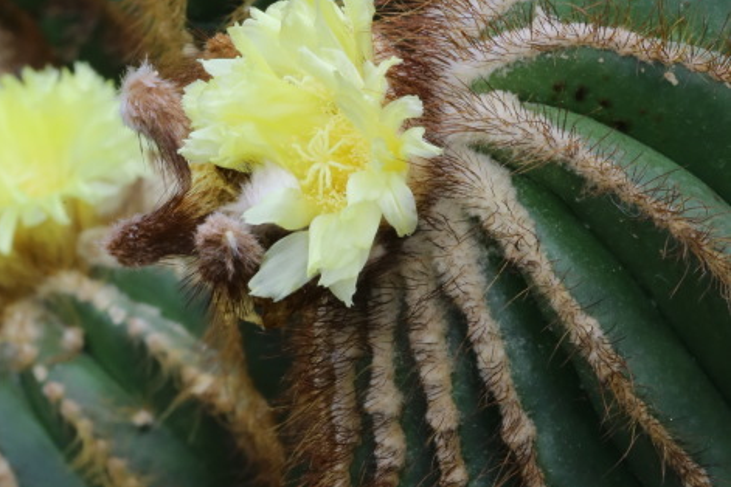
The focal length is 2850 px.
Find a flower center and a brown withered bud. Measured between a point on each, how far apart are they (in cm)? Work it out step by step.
Flower center: at (329, 162), depth ≈ 49.6 cm
Brown withered bud: at (157, 117), depth ≈ 51.7 cm
Gap in the image plane ≈ 3.1 cm
Depth gap = 51.7 - 49.6 = 2.1 cm
Straight-line distance = √(gap in the image plane² + depth gap²) = √(3.1² + 2.1²) = 3.7 cm
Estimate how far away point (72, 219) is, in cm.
65.9
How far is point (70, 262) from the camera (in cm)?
66.2
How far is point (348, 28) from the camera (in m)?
0.506
